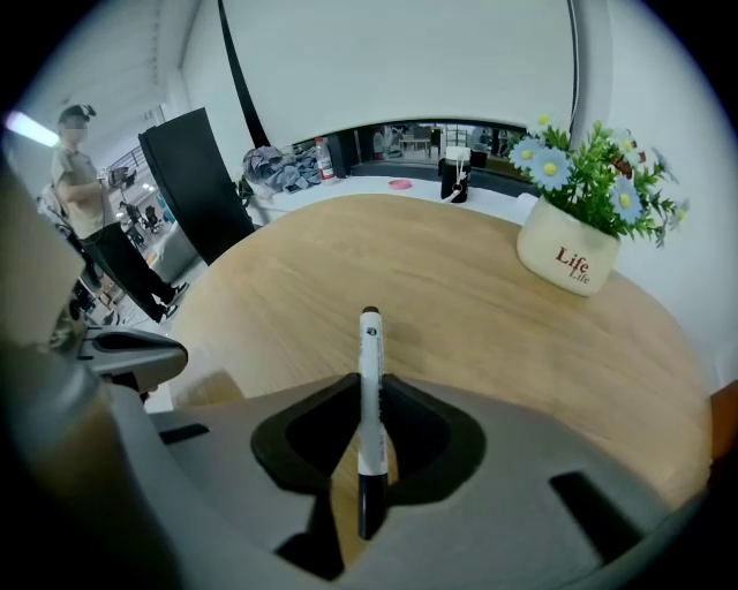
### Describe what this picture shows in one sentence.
A gripper holds a white marker with a dark cap over a round wooden table with a pot of artificial-looking blue and white flowers on it, while a person stands in the background on the left.

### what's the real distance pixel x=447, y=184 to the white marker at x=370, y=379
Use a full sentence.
The distance from pixel x=447, y=184 to the white marker at x=370, y=379 is 53.0 cm.

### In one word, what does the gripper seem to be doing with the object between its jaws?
Holding

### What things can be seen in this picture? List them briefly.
Marker, gripper, round table, potted flowers, bottle, crumpled cloth, person

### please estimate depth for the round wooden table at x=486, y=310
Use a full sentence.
Relative to the camera, the round wooden table at x=486, y=310 sits at a depth of 14.2 cm.

